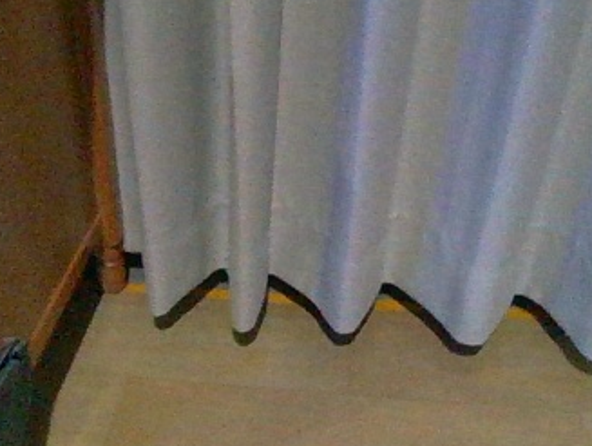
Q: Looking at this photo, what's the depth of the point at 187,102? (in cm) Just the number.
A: 76.5
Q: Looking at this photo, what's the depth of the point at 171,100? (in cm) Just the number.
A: 74.2
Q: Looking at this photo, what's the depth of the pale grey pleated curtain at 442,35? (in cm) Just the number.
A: 72.0
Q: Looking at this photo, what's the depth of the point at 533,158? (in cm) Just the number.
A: 74.1
